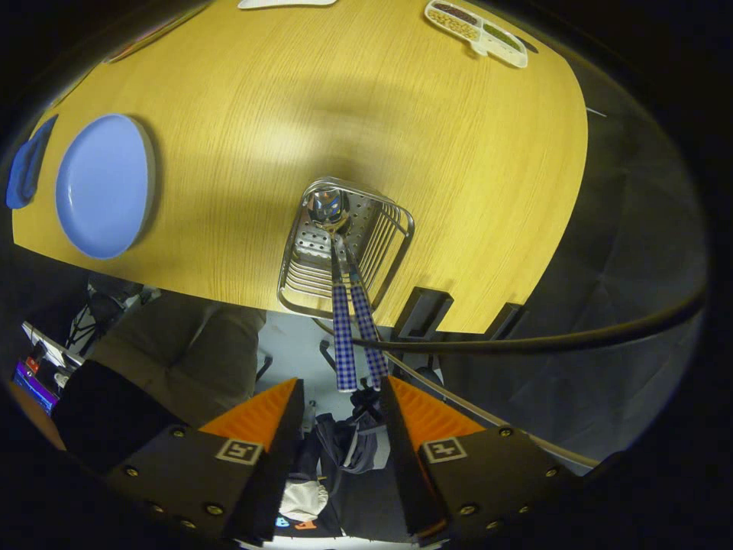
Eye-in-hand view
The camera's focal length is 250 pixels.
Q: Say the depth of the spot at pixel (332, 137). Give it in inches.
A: approximately 8.1in
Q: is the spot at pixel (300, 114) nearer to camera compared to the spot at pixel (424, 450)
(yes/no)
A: no
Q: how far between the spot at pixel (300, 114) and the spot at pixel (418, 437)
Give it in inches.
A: approximately 11.2in
